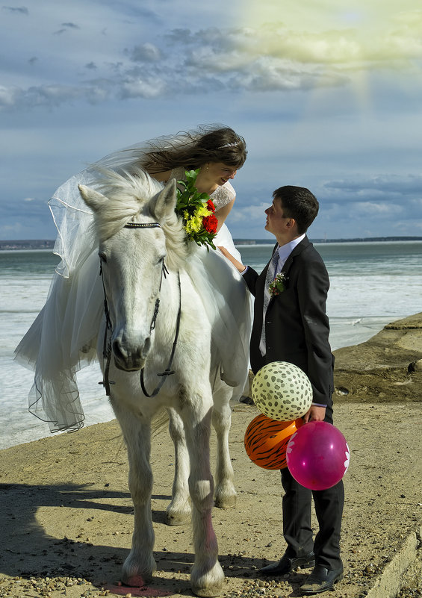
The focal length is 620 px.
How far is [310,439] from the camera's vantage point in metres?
3.27

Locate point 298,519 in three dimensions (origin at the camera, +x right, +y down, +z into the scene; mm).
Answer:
(519, 1309, 3680)

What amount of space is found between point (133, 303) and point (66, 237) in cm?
194

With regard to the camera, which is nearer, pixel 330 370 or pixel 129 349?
pixel 129 349

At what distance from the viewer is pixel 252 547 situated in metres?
3.93

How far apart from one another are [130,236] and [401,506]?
283 cm

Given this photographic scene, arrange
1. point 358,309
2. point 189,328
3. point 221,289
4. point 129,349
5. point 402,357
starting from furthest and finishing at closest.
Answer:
point 358,309, point 402,357, point 221,289, point 189,328, point 129,349

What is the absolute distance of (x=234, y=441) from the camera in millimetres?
6121

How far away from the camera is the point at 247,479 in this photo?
17.0 feet

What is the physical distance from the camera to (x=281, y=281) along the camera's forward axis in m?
3.62

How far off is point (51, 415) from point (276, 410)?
230cm

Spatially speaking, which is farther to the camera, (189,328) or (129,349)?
(189,328)

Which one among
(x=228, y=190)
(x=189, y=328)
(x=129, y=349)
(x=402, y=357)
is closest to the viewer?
(x=129, y=349)

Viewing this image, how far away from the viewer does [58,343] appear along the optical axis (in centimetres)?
451

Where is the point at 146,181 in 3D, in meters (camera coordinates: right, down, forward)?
(-0.36, -0.66, 3.48)

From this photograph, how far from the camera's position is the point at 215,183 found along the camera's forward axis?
15.0ft

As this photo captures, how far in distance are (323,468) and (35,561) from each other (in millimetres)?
1950

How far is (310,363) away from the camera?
3.46 m

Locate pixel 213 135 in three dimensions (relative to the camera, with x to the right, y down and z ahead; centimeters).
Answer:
(2, -117, 445)

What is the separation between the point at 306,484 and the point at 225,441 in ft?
5.77

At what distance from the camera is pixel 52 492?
16.9 feet

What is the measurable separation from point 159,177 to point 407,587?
3059mm

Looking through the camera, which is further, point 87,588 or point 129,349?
point 87,588
